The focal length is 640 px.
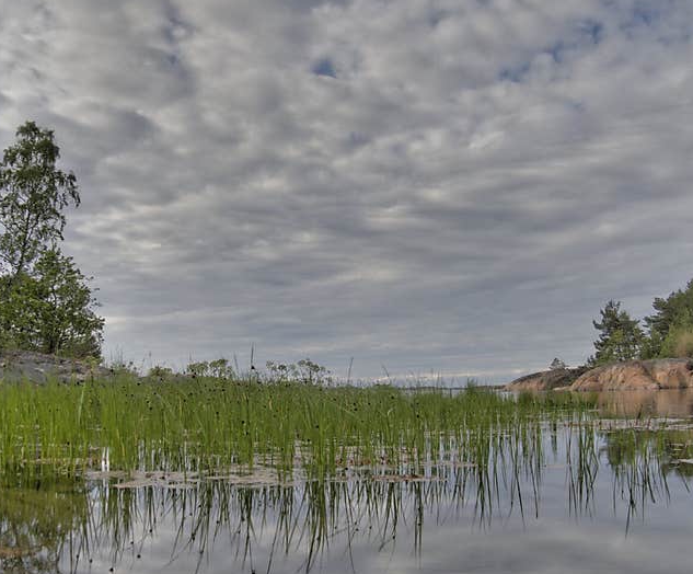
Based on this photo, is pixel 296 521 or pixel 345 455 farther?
pixel 345 455

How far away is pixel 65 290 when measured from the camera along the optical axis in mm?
23634

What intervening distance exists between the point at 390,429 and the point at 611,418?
7.01 meters

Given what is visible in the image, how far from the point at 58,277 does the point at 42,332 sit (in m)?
2.18

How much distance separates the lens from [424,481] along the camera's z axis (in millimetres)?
5947

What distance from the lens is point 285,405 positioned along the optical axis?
299 inches

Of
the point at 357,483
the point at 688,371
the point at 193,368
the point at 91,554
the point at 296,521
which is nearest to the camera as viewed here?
the point at 91,554

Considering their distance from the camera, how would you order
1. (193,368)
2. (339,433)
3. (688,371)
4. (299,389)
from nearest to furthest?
(339,433) < (299,389) < (193,368) < (688,371)

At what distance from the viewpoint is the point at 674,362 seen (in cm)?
2822

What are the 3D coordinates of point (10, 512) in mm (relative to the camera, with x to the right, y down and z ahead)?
(-2467, 1651, 4411)

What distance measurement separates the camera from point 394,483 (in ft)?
19.0

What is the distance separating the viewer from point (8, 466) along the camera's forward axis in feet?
20.0

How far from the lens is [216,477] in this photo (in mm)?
5808

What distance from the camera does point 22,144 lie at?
92.7 feet

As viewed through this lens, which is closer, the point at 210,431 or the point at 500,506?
the point at 500,506

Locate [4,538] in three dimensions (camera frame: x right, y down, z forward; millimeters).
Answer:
(-2130, 1566, 3736)

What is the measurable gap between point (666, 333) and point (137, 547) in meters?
62.3

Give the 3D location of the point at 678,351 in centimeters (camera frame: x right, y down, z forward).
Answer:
(1774, 351, 3584)

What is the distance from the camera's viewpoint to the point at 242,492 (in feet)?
17.3

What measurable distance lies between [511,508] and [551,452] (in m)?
3.44

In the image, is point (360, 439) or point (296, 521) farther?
point (360, 439)

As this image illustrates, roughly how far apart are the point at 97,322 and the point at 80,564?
75.1 ft

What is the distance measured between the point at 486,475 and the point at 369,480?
1.17m
